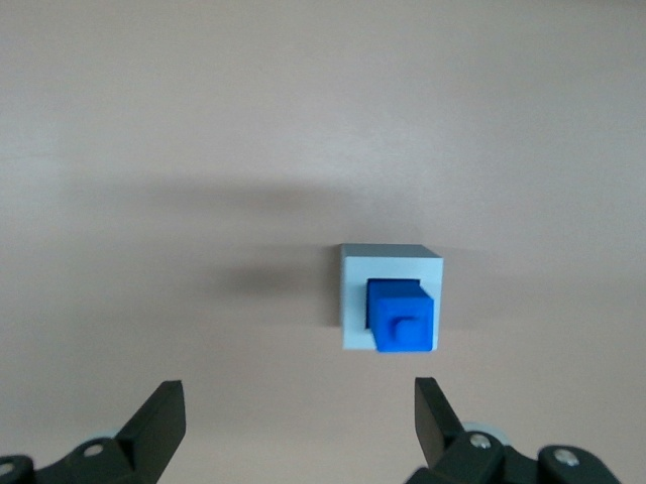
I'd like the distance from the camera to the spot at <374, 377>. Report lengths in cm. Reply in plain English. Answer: The spot at <374, 377> is at a depth of 45.7 centimeters.
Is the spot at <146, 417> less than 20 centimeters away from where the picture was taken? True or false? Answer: true
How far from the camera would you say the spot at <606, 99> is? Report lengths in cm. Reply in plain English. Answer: Seen from the camera, the spot at <606, 99> lies at a depth of 41.6 centimeters.
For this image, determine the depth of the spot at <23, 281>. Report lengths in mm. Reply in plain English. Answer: In camera coordinates, the spot at <23, 281> has a depth of 439 millimeters.
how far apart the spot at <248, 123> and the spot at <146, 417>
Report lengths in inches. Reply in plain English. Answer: The actual distance between the spot at <248, 123> and the spot at <146, 417> is close to 14.0 inches.
